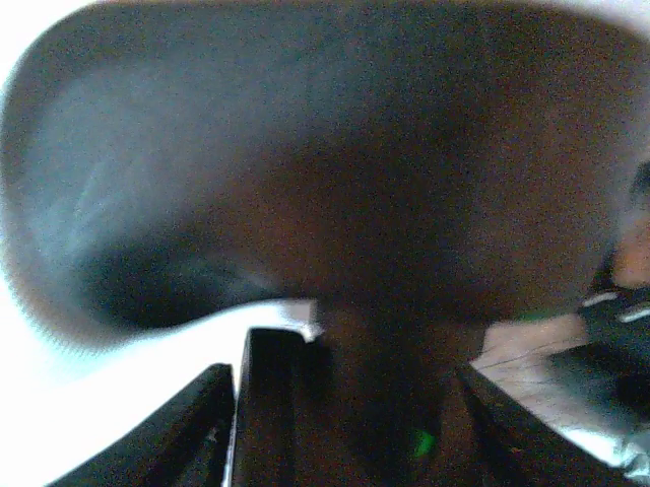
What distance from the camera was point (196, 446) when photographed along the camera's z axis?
0.237 feet

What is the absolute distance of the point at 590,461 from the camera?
0.168 ft

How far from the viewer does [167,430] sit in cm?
6.1

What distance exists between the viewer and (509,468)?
0.06 metres

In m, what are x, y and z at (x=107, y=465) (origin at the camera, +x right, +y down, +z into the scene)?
(-0.030, 0.029, 0.053)

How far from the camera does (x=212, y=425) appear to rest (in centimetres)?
8.0

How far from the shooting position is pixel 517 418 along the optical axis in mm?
63

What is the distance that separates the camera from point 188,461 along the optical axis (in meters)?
0.07

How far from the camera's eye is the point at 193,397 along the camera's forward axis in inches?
2.88

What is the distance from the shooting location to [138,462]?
5.4 cm
